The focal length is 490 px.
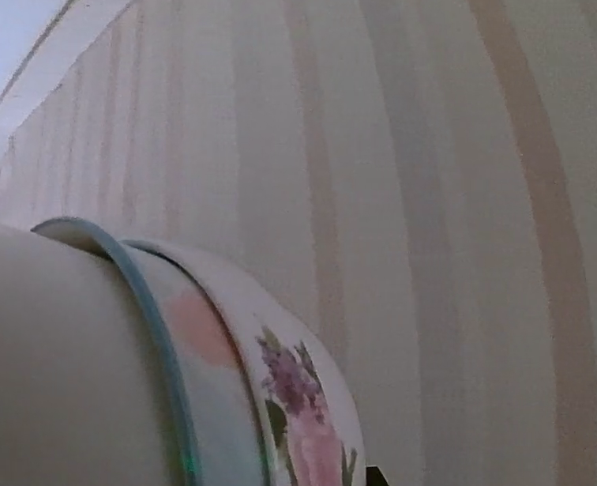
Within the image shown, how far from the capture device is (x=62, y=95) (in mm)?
404

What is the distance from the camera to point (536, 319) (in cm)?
12.6

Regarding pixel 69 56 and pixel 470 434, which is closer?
pixel 470 434

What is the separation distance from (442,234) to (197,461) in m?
0.11

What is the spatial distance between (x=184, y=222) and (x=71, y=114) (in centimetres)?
21.8

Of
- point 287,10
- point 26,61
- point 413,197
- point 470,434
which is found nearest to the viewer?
point 470,434

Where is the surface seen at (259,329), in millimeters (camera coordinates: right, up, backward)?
(-8, -17, -97)

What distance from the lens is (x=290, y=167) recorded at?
0.657ft

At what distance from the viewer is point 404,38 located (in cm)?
17.5

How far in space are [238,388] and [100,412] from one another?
26 millimetres

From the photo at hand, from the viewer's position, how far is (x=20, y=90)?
0.42 meters

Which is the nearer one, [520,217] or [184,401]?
[184,401]

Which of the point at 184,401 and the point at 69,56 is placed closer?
the point at 184,401

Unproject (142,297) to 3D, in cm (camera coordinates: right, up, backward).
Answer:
(-2.8, -0.9, -8.4)

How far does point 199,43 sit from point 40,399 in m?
0.25

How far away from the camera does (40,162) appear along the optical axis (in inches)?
16.17

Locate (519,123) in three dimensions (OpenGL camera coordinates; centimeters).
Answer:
(7.0, 4.0, -14.1)

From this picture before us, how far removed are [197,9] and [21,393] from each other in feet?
0.91

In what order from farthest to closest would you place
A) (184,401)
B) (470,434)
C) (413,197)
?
(413,197) → (470,434) → (184,401)

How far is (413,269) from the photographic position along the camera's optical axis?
15.5 cm

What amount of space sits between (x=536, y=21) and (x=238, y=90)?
5.63 inches

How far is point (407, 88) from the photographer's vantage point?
0.17 m

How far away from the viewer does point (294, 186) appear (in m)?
0.20
